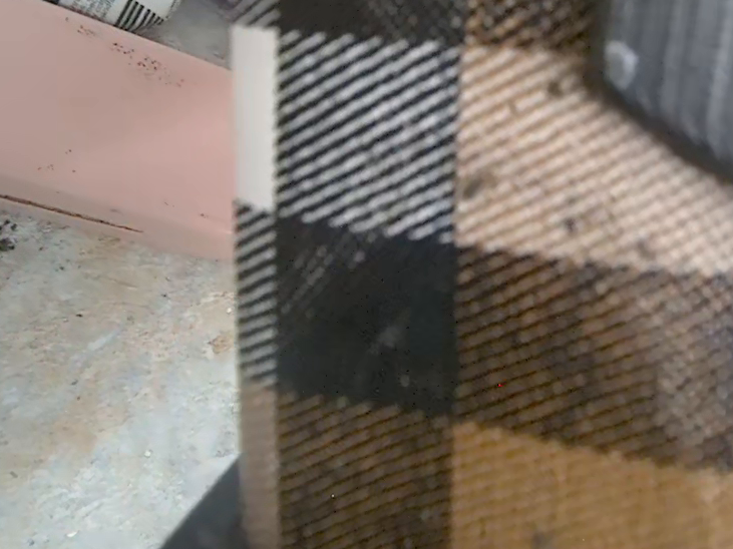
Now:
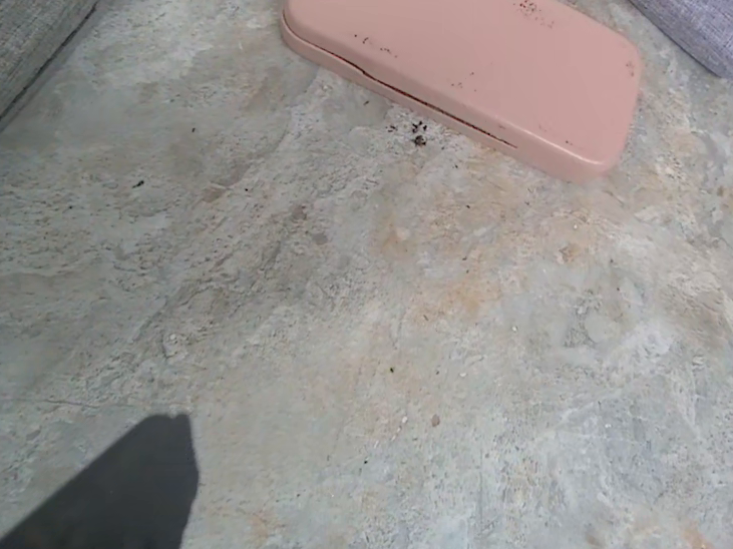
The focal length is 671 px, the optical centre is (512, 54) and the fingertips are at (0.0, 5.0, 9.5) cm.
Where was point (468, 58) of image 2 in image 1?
[61, 134]
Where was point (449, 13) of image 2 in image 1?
[30, 82]
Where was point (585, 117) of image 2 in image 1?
[229, 183]
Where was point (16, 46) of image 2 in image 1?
out of view
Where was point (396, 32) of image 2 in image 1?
out of view
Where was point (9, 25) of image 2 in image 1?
out of view
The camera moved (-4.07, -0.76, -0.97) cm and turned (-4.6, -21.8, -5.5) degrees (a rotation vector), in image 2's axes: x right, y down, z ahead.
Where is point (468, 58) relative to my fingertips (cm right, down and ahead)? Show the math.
Same point in image 1: (61, 134)
Lens distortion: small
Corrected for the turn = (61, 134) rotated by (4.6, 21.8, 5.5) degrees = (367, 46)
Parallax in x = 367 - 468 = -101 px
Pixels from centre = 367 - 512 = -145 px
Depth = (focal length · move right - pixels from centre · move ahead) / parallax = (671 · (-4.07) - (-145) · (-0.97)) / (-101) = (-2730.97 - 140.65) / (-101) = -2871.62 / (-101) = 28.4 cm
Right of the camera = (x - centre x) · depth / focal length = (468 - 512) · 28.4 / 671 = -1.9 cm
Down from the camera = (y - centre y) · depth / focal length = (58 - 54) · 28.4 / 671 = 0.2 cm
Offset = (right, down, depth) - fingertips = (-1.9, 0.2, 28.4) - (0.0, 5.0, 9.5) = (-1.9, -4.8, 18.9) cm
Between the fingers? no
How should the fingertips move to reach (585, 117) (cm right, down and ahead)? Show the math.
Same point in image 1: (229, 183)
Lens distortion: small
Corrected for the turn = (229, 183) rotated by (4.6, 21.8, 5.5) degrees = (493, 106)
Parallax in x = 493 - 585 = -92 px
Pixels from centre = 493 - 512 = -19 px
Depth = (focal length · move right - pixels from centre · move ahead) / parallax = (671 · (-4.07) - (-19) · (-0.97)) / (-92) = (-2730.97 - 18.43) / (-92) = -2749.4 / (-92) = 29.9 cm
Right of the camera ≈ 3.3 cm
Down from the camera ≈ 2.6 cm
Offset = (right, down, depth) - fingertips = (3.3, 2.6, 29.9) - (0.0, 5.0, 9.5) = (3.3, -2.4, 20.4) cm
Between the fingers? no
